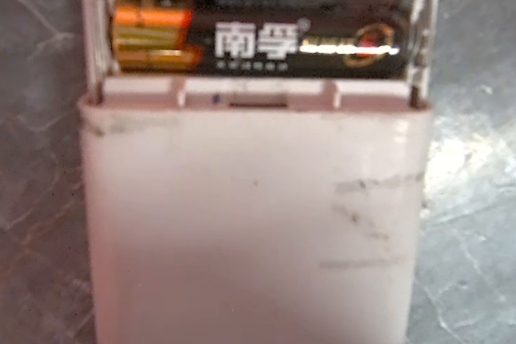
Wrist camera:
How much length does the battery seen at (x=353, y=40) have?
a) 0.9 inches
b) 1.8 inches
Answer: b) 1.8 inches
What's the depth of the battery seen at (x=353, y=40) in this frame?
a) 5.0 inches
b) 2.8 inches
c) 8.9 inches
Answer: b) 2.8 inches
